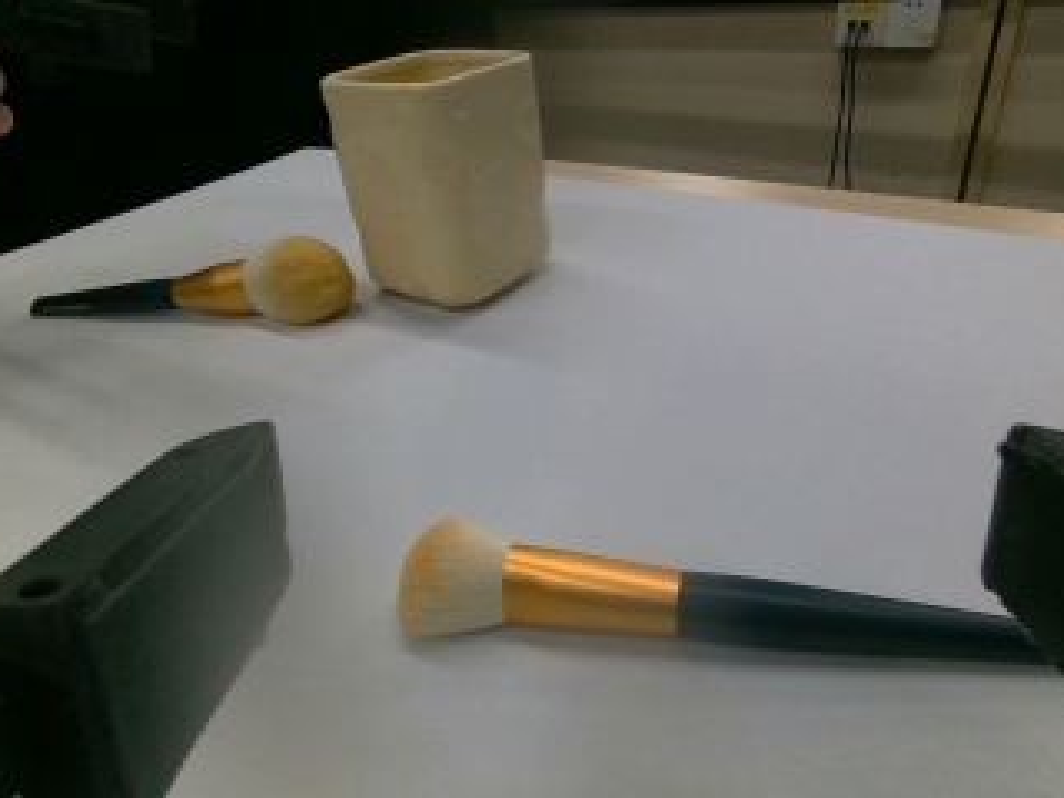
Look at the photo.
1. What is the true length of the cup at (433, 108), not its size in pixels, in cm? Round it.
14 centimeters.
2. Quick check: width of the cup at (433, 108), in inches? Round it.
4 inches.
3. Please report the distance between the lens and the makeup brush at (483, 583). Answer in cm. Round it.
19 centimeters.
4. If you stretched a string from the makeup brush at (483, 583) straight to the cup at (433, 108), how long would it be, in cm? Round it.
21 centimeters.
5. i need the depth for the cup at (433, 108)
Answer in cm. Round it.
30 centimeters.
